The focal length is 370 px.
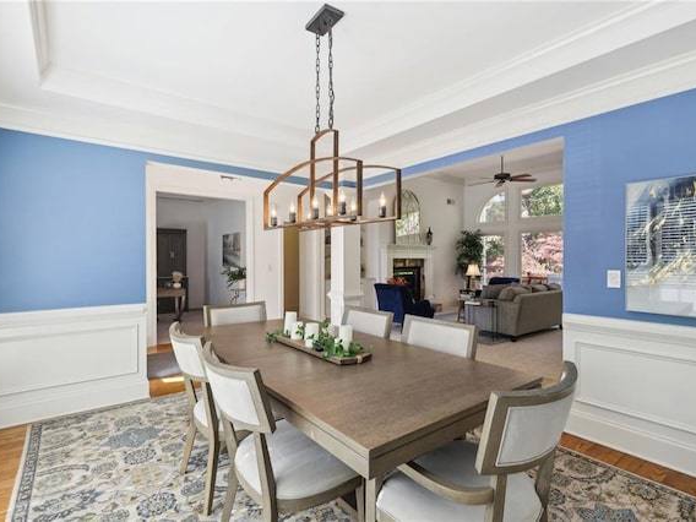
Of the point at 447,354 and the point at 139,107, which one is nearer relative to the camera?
the point at 447,354

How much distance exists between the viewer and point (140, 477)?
2.13 m

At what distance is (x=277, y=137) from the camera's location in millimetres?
3793

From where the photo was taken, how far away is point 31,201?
2.87 metres

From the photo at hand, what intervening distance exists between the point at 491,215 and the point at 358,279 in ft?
18.6

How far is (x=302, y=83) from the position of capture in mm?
2827

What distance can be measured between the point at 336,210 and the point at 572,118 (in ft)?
6.51

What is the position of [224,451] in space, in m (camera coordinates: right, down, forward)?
(-0.79, 1.21, 2.34)

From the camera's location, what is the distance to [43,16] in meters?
1.94

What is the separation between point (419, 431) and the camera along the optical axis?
47.4 inches

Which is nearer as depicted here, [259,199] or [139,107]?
[139,107]

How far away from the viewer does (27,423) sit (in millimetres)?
2810

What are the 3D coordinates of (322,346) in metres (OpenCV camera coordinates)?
(-0.14, 0.48, 2.08)

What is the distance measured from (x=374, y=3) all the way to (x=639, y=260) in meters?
2.24

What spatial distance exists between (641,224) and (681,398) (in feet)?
3.52

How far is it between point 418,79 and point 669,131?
1.61 metres

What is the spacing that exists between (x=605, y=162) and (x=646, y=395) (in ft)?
5.06

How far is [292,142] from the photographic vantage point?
392cm

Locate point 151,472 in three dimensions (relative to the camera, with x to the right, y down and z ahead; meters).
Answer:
(-1.18, 1.26, 2.18)

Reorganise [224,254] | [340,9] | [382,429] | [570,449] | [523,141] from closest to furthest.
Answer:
[382,429]
[340,9]
[570,449]
[523,141]
[224,254]

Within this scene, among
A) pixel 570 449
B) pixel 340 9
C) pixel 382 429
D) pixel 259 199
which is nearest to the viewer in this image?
pixel 382 429

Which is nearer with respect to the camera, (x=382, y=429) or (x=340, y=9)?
(x=382, y=429)

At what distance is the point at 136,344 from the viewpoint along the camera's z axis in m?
3.34
